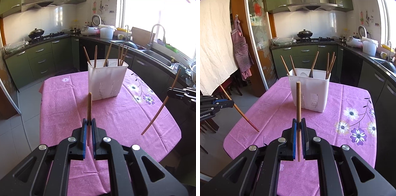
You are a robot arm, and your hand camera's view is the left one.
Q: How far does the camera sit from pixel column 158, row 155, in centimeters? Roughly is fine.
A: It's roughly 24 cm from the lens.
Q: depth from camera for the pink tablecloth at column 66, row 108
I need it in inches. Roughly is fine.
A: Roughly 14 in from the viewpoint.
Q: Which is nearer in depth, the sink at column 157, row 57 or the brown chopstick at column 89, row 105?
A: It's the brown chopstick.
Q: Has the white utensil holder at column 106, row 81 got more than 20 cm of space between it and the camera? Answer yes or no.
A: yes
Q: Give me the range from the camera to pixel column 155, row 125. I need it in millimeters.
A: 325 mm or so.
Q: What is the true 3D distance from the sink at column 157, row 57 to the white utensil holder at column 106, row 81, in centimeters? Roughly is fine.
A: I'd say 106 cm.
